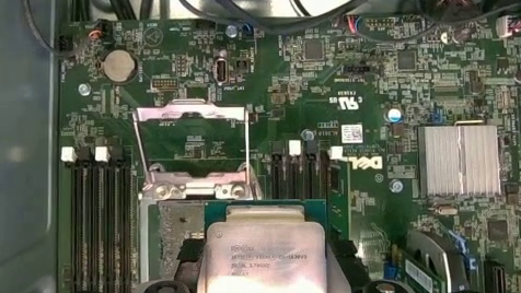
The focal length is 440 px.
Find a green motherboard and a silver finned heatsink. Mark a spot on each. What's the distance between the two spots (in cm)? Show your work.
Green motherboard: at (343, 96), depth ≈ 27.3 cm
Silver finned heatsink: at (459, 154), depth ≈ 25.8 cm
Difference in the image plane ≈ 7.5 cm
Depth difference = 27.3 − 25.8 = 1.5 cm
Straight-line distance = √(difference in the image plane² + depth difference²) = √(7.5² + 1.5²) = 7.6 cm
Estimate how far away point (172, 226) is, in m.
0.266
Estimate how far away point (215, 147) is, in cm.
27.2
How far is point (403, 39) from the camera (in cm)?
26.8
